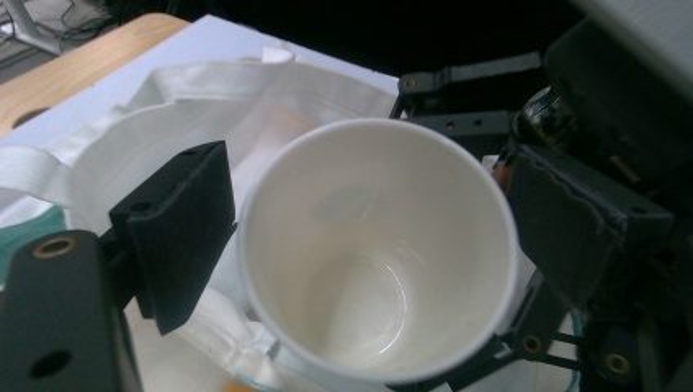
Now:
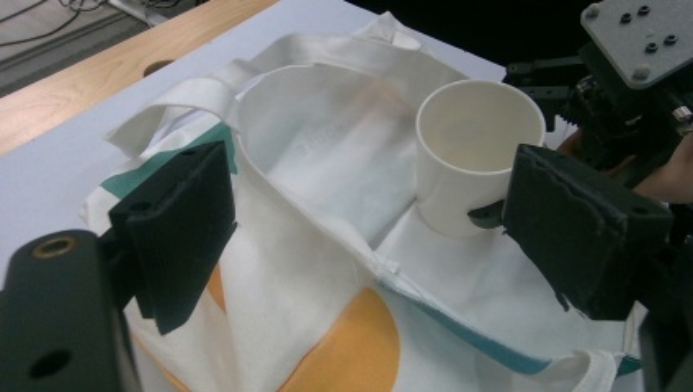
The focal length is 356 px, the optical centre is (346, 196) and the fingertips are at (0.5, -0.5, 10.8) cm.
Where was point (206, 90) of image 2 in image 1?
[11, 163]
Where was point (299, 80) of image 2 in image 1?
[165, 121]
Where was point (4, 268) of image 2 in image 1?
out of view
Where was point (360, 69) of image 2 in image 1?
[227, 96]
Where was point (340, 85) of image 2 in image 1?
[220, 115]
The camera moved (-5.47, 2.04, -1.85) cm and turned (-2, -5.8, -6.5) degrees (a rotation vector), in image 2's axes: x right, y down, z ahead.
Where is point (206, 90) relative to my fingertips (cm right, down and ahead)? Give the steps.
Same point in image 1: (11, 163)
Lens distortion: small
Without the rotation = (11, 163) rotated by (2, 5.8, 6.5) degrees = (78, 121)
Parallax in x = 78 − 206 = -128 px
Pixels from centre = 78 − 346 = -268 px
Depth = (focal length × move right − pixels from centre × move ahead) / parallax = (356 × (-5.47) − (-268) × (-1.85)) / (-128) = (-1947.32 − 495.8) / (-128) = -2443.12 / (-128) = 19.1 cm
Right of the camera = (x − centre x) × depth / focal length = (206 − 346) × 19.1 / 356 = -7.5 cm
Down from the camera = (y − centre y) × depth / focal length = (90 − 196) × 19.1 / 356 = -5.7 cm
Offset = (right, down, depth) − fingertips = (-7.5, -5.7, 19.1) − (0.5, -0.5, 10.8) = (-8.0, -5.2, 8.3) cm
If I closed now, would that point be between the fingertips? no
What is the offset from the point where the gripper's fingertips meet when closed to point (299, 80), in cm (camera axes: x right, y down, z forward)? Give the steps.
Same point in image 1: (165, 121)
Lens distortion: small
Without the rotation = (165, 121) rotated by (2, 5.8, 6.5) degrees = (217, 94)
Parallax in x = 217 − 299 = -82 px
Pixels from centre = 217 − 346 = -129 px
Depth = (focal length × move right − pixels from centre × move ahead) / parallax = (356 × (-5.47) − (-129) × (-1.85)) / (-82) = (-1947.32 − 238.65) / (-82) = -2185.97 / (-82) = 26.7 cm
Right of the camera = (x − centre x) × depth / focal length = (299 − 346) × 26.7 / 356 = -3.5 cm
Down from the camera = (y − centre y) × depth / focal length = (80 − 196) × 26.7 / 356 = -8.7 cm
Offset = (right, down, depth) − fingertips = (-3.5, -8.7, 26.7) − (0.5, -0.5, 10.8) = (-4.0, -8.2, 15.9) cm
If I closed now, would that point be between the fingertips? no
